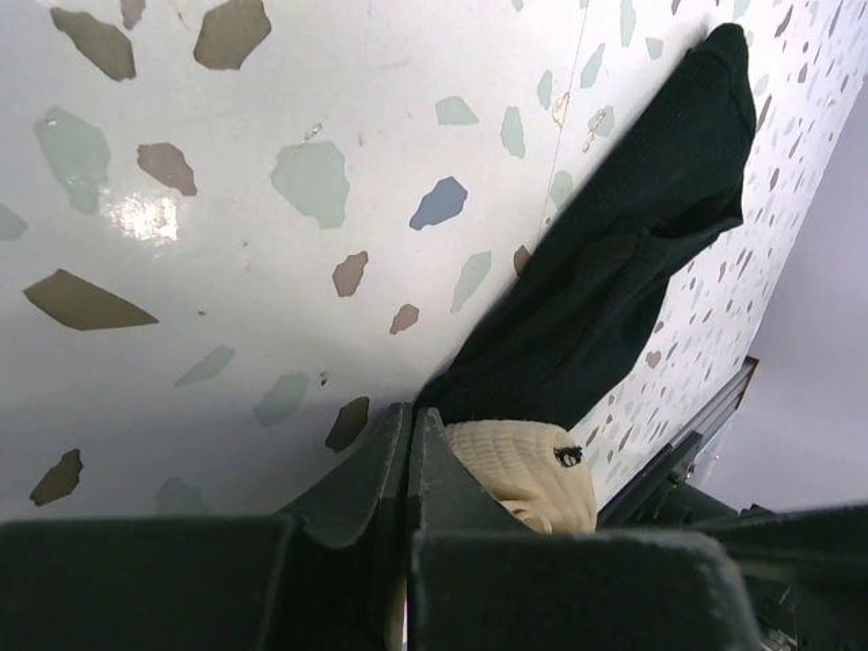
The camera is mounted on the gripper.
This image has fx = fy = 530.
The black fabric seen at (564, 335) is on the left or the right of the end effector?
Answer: right
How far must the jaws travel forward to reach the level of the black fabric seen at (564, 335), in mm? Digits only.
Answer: 39
